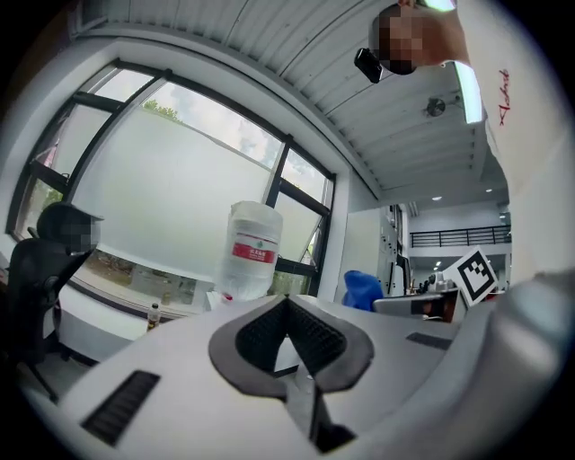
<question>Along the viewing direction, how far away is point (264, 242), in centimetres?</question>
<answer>56.4 cm</answer>
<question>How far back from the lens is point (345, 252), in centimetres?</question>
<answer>146.7 cm</answer>
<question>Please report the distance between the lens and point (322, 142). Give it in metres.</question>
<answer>1.495 m</answer>
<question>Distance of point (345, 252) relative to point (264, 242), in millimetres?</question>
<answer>1201 mm</answer>
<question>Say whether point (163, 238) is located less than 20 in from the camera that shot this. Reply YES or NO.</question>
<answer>NO</answer>
